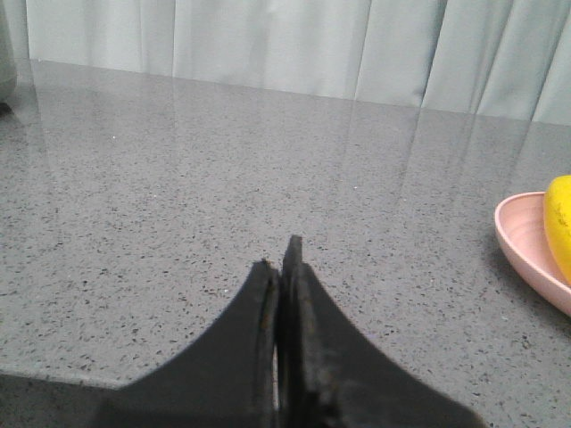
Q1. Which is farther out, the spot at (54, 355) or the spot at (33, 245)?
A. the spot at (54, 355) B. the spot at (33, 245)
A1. B

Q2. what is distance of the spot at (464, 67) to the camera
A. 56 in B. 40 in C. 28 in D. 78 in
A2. C

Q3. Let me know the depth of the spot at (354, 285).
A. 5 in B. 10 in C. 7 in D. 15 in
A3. B

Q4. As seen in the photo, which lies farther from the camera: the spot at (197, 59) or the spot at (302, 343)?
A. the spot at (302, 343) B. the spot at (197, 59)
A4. B

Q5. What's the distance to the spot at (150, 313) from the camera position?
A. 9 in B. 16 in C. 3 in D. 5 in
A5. A

